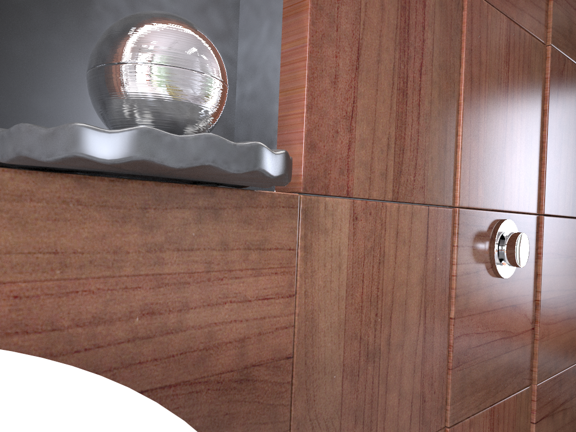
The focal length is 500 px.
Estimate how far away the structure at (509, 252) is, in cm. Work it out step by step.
Endpoints: (507, 219), (507, 278)
Physical size ≈ 9.6 cm
Apparent size = 278 − 219 = 59 px
Depth = focal length × physical size / apparent size = 500 × 9.6 / 59 = 81.4 cm
